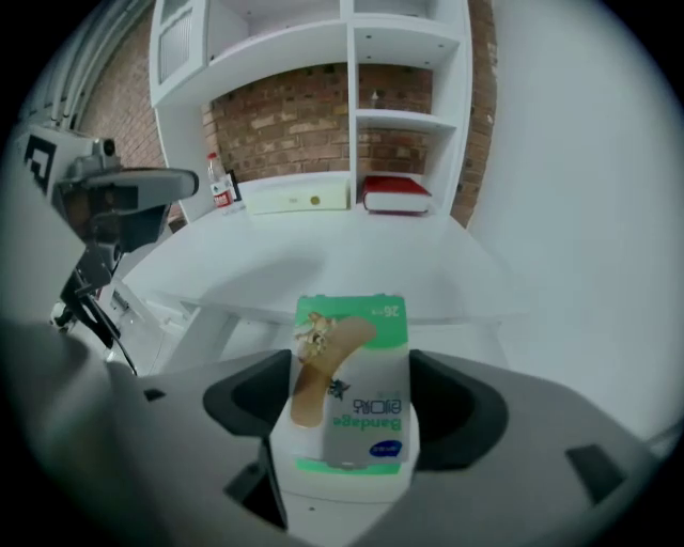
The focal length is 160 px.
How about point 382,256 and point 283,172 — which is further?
point 283,172

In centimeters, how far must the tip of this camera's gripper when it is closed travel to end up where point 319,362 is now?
2.6

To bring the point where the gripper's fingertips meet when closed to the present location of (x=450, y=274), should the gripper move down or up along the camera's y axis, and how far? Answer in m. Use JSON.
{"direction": "up", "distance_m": 0.050}

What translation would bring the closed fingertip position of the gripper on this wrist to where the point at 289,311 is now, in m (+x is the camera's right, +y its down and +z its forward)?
(-0.066, -0.003, 0.089)

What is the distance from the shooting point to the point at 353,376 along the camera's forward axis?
0.079 meters

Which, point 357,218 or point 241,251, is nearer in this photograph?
point 241,251

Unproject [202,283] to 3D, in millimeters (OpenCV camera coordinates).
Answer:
(-263, 21, 237)

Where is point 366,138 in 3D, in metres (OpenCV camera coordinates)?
(0.081, -0.552, 0.551)

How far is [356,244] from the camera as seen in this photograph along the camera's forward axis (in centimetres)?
30.9

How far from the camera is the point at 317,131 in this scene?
0.543m

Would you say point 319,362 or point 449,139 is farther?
point 449,139

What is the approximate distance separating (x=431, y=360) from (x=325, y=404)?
0.060m

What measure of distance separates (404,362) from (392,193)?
1.285 ft

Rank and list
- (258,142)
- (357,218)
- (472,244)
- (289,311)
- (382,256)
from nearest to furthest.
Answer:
1. (289,311)
2. (382,256)
3. (472,244)
4. (357,218)
5. (258,142)

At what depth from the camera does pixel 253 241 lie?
337 mm

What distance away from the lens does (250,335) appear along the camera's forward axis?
298mm

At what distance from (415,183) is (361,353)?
56.1cm

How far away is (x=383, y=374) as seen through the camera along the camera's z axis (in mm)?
79

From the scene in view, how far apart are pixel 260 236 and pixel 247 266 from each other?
0.381ft

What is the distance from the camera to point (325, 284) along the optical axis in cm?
23.0

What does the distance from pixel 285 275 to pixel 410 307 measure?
0.191 m

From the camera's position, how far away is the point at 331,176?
0.561 m

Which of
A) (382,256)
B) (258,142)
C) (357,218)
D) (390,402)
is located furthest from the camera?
(258,142)

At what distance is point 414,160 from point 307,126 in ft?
1.564

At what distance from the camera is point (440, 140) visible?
0.366 meters

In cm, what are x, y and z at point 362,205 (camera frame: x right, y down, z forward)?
(5.0, -20.1, 46.7)

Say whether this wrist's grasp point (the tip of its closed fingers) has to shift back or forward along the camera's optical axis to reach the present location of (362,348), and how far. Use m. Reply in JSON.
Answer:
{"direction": "back", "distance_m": 0.021}
